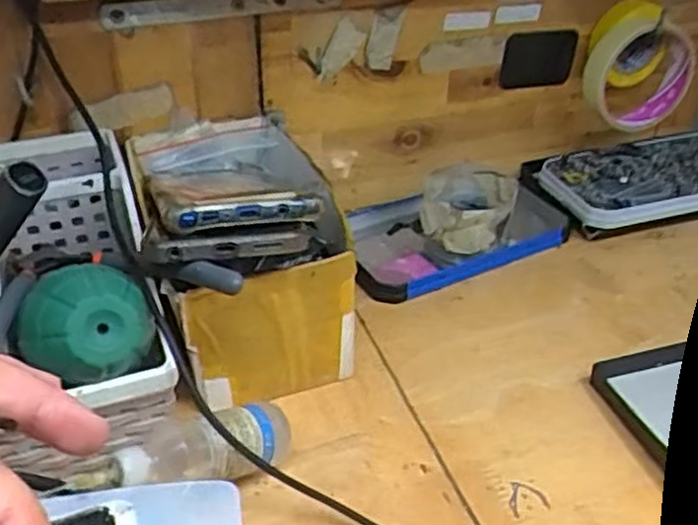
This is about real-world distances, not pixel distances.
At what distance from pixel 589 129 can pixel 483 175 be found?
0.358 ft

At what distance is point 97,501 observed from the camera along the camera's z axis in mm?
217

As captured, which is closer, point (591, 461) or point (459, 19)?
point (591, 461)

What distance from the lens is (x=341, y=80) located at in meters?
0.526

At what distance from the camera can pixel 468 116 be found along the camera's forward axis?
0.565 meters

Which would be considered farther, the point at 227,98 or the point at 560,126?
the point at 560,126

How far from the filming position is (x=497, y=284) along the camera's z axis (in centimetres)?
51.4

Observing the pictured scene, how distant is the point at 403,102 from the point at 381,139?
3.4 centimetres

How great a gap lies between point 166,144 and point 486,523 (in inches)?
12.32

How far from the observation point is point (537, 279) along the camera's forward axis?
51.2 centimetres

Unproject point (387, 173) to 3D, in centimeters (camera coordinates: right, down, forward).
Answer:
(3.0, -6.9, 58.1)

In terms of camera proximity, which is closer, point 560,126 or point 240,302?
point 240,302

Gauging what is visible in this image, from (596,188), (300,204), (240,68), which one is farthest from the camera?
(596,188)

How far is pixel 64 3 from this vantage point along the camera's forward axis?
42.9cm

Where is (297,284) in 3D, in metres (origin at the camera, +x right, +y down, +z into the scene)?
(-0.027, 0.011, 0.387)

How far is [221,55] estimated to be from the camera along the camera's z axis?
1.606 ft

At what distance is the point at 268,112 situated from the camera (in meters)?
0.518

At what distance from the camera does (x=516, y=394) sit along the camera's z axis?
433 millimetres

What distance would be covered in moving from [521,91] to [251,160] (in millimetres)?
207

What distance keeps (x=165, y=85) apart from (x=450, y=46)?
0.645 ft

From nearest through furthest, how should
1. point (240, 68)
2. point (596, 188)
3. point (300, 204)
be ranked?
point (300, 204) → point (240, 68) → point (596, 188)

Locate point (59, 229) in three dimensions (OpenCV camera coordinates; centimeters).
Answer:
(-17.0, -1.9, 44.0)

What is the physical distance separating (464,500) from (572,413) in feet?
0.286
